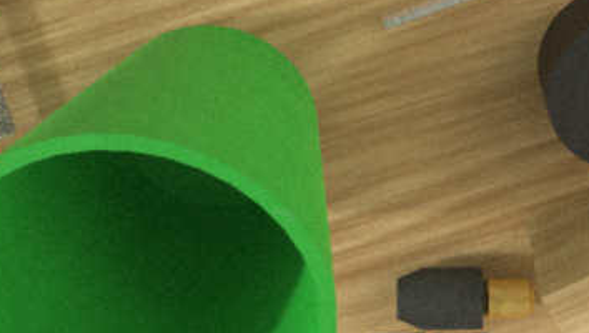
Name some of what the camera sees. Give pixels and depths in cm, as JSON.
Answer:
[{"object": "plug", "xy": [460, 298], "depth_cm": 25.5}, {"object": "cup", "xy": [147, 262], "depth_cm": 24.2}]

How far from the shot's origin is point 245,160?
17.2 centimetres

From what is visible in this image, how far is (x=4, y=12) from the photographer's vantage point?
0.25 m

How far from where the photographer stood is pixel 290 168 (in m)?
0.19

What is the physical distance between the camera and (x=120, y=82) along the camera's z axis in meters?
0.20

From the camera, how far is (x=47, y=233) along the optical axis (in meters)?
0.22

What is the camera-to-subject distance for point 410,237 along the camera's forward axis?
0.27m

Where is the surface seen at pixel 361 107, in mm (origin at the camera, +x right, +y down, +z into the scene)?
(17, -15, 249)

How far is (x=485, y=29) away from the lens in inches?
9.26

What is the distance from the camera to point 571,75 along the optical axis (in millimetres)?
216
